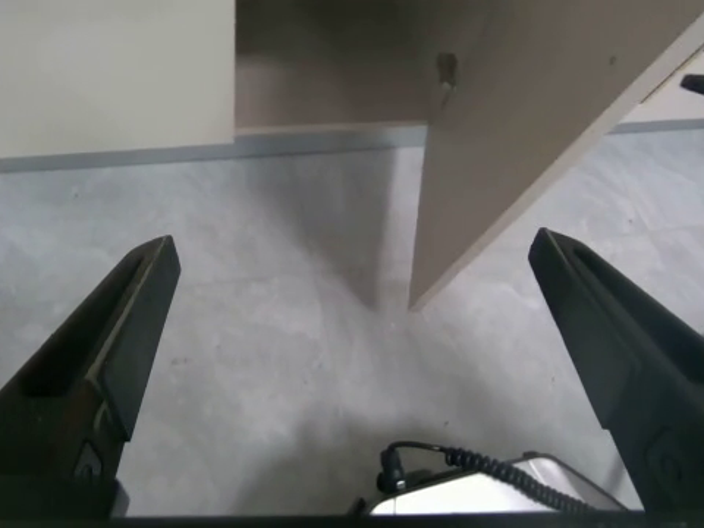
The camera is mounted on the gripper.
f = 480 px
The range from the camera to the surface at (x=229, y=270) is 842mm.
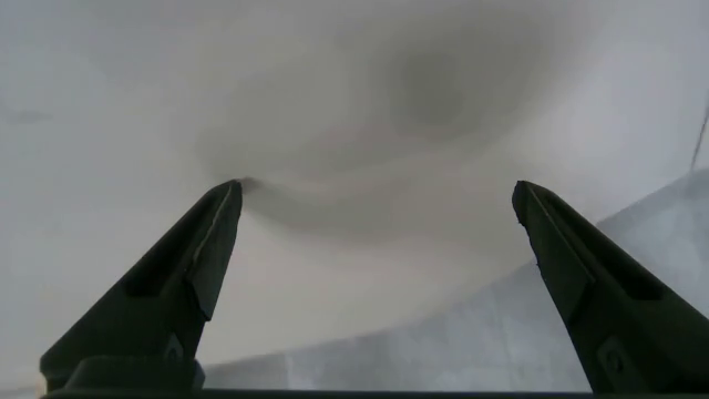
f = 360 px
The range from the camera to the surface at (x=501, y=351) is 586mm.
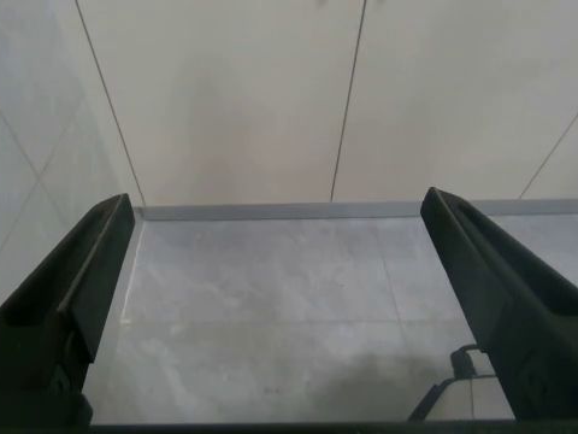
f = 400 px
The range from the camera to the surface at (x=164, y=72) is 580mm.
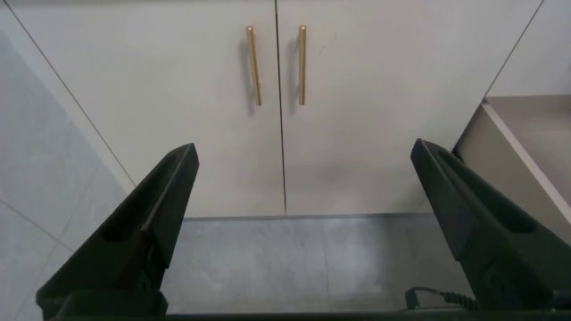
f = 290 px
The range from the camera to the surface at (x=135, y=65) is 483mm.
